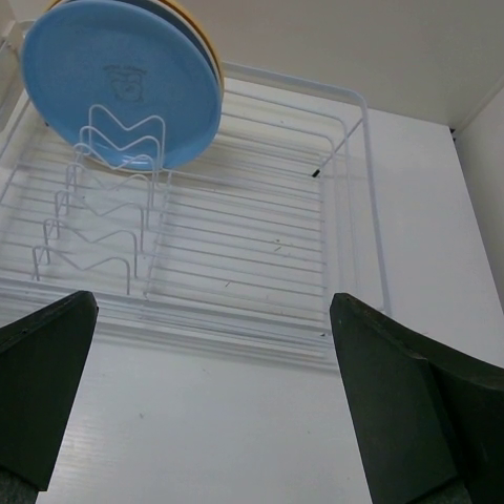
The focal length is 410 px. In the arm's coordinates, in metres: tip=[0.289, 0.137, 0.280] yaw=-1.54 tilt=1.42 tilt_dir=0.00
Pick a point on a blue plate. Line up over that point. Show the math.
Blue plate: at (111, 55)
Spot straight below the gripper: (178, 419)
Offset right in the picture ≈ -0.090 m
Offset up in the picture ≈ 0.301 m
Picture right, in the arm's axes = (cos(yaw), sin(yaw)) = (cos(-1.54), sin(-1.54)) = (0.031, -1.000)
Picture up, in the arm's axes = (-sin(yaw), cos(yaw)) = (1.000, 0.031)
Move = offset right × picture right + offset up × picture up = -0.090 × (0.031, -1.000) + 0.301 × (1.000, 0.031) = (0.298, 0.099) m
Goal = tip + move = (0.289, 0.137) + (0.298, 0.099) = (0.587, 0.236) m
Length of the move = √(0.298² + 0.099²) = 0.314 m
Lined up to begin with (within 0.02 m)? 0.314 ≥ 0.02, so no
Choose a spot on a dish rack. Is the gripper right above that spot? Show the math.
Dish rack: at (224, 252)
Spot straight below the gripper: (178, 419)
Offset right in the picture ≈ 0.042 m
Offset up in the picture ≈ 0.182 m
Picture right, in the arm's axes = (cos(yaw), sin(yaw)) = (cos(-1.54), sin(-1.54)) = (0.031, -1.000)
Picture up, in the arm's axes = (-sin(yaw), cos(yaw)) = (1.000, 0.031)
Move = offset right × picture right + offset up × picture up = 0.042 × (0.031, -1.000) + 0.182 × (1.000, 0.031) = (0.183, -0.036) m
Goal = tip + move = (0.289, 0.137) + (0.183, -0.036) = (0.472, 0.101) m
Length of the move = √(0.183² + (-0.036)²) = 0.187 m
Lined up (within 0.02 m)? 0.187 ≥ 0.02, so no
